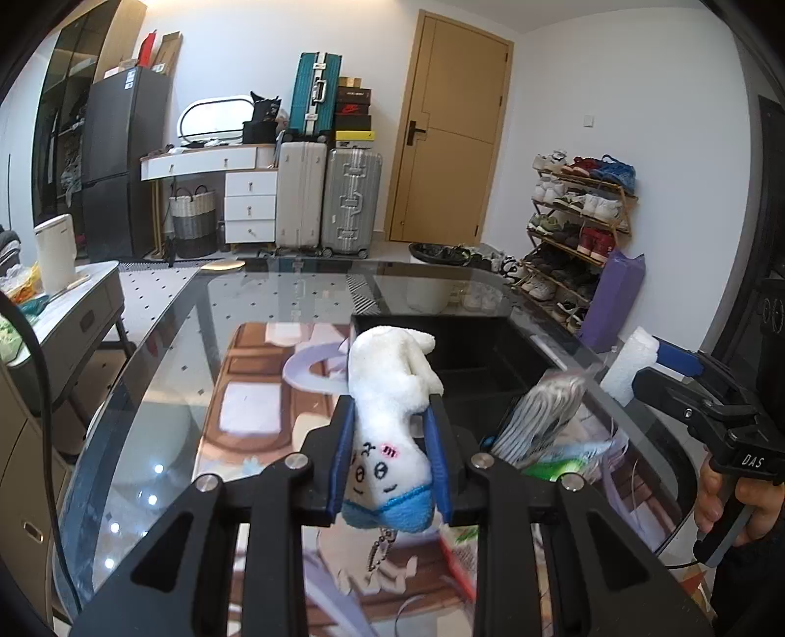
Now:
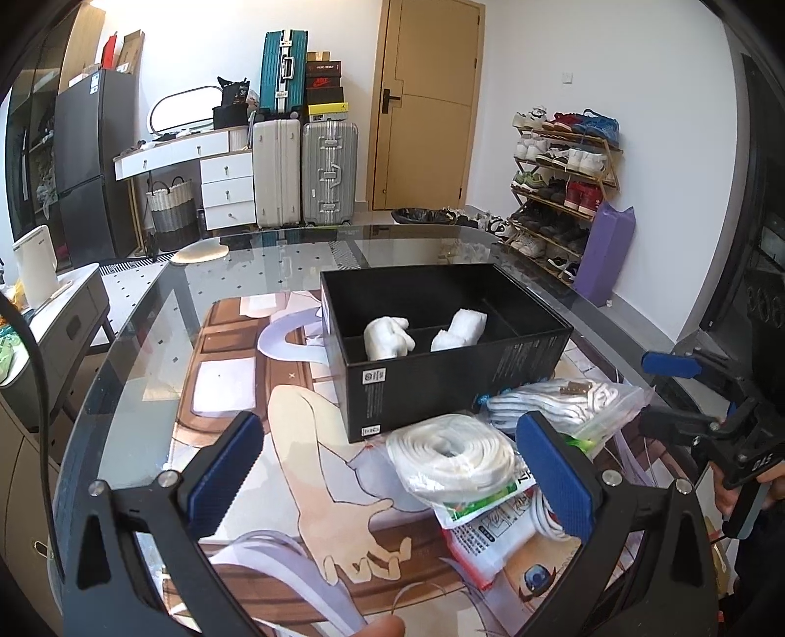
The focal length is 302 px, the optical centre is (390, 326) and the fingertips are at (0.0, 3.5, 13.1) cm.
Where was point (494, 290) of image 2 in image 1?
[505, 341]
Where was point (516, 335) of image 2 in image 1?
[523, 385]
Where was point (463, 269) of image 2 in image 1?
[479, 321]
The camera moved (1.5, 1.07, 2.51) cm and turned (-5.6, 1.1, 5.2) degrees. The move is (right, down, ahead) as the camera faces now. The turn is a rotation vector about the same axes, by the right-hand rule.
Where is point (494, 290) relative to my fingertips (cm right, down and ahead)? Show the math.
Match in image 1: (505, 341)
Lens distortion: too large to triangulate
Depth: about 29.2 cm
Right of the camera: about 10.5 cm
Down from the camera: about -3.6 cm
Offset = (right, down, depth) - fingertips = (10.5, -3.6, 29.2) - (0.0, 3.5, 13.1) = (10.5, -7.1, 16.1) cm
Would closing now pinch that exact spot? no
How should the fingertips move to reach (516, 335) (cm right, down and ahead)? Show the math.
Match in image 1: (523, 385)
Lens distortion: small
Without the rotation = (523, 385) rotated by (5.6, -1.1, -5.2) degrees = (518, 343)
Parallax in y = 343 - 335 = 8 px, too small to triangulate
Depth: about 26.3 cm
Right of the camera: about 11.7 cm
Down from the camera: about 0.9 cm
Offset = (right, down, depth) - fingertips = (11.7, 0.9, 26.3) - (0.0, 3.5, 13.1) = (11.7, -2.6, 13.2) cm
Would closing now pinch that exact spot? no
